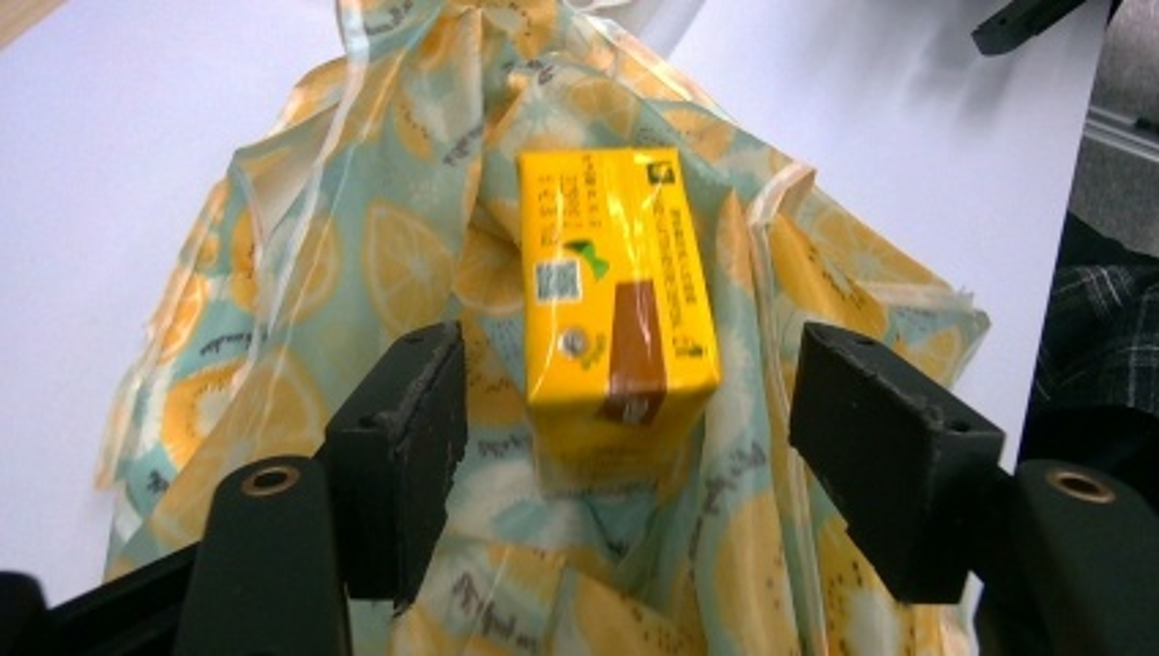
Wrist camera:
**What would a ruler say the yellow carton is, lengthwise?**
Estimated 3.2 in.

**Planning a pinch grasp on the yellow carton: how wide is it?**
Maybe 1.7 in.

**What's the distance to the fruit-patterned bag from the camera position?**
Roughly 6.2 in from the viewpoint.

